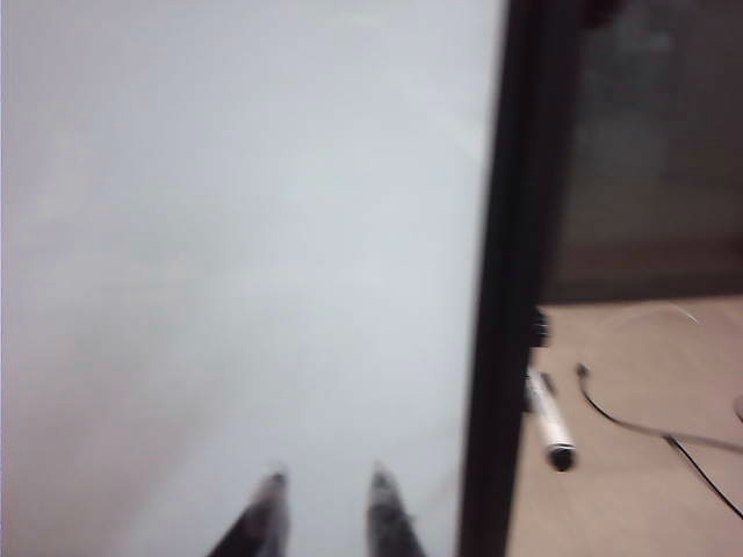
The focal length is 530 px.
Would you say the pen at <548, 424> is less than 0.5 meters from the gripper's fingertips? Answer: Yes
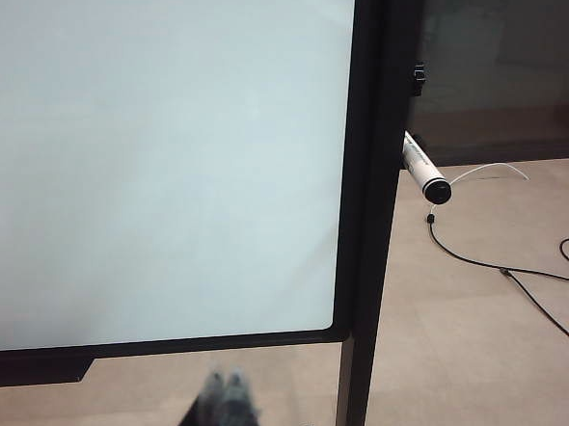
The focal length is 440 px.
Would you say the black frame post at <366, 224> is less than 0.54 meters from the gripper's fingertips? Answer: Yes
